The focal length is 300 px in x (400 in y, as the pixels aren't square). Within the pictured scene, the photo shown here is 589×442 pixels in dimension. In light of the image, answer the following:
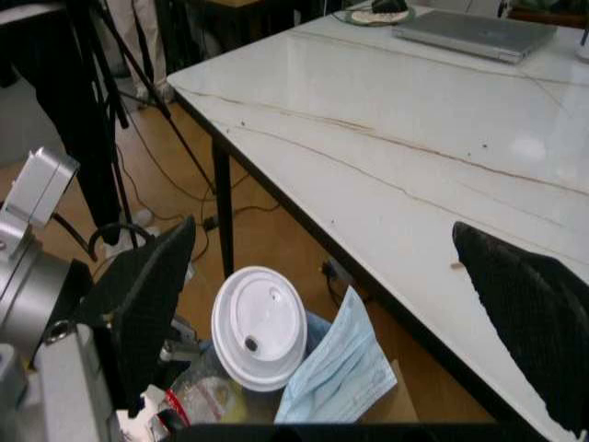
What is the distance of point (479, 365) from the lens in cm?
24.0

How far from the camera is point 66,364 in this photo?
6.1cm

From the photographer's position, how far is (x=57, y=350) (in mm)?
63

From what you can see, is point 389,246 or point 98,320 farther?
point 389,246

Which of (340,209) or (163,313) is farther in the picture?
(340,209)

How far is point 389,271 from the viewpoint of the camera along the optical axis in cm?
30.9

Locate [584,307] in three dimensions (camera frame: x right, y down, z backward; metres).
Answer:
(0.072, 0.016, -0.072)

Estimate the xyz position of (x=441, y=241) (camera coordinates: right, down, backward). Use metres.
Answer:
(0.166, 0.017, -0.326)

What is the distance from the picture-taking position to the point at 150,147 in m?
2.215

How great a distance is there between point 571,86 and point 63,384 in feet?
2.408

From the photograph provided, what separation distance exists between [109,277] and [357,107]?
1.726 ft

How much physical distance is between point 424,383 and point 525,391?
2.966 feet

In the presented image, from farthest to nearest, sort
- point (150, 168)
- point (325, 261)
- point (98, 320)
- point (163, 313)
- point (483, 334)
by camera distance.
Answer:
1. point (150, 168)
2. point (325, 261)
3. point (483, 334)
4. point (163, 313)
5. point (98, 320)

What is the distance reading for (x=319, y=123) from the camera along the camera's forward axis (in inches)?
20.71

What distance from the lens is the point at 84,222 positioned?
5.787ft

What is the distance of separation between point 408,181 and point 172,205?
63.04 inches

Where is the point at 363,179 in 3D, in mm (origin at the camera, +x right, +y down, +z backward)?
(100, -43, -413)

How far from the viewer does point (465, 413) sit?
93.9 cm

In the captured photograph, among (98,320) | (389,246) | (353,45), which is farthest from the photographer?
(353,45)

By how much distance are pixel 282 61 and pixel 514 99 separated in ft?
1.659

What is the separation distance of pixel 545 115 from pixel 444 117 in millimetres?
148

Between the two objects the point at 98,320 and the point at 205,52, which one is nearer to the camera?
the point at 98,320

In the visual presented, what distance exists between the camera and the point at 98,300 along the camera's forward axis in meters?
0.077
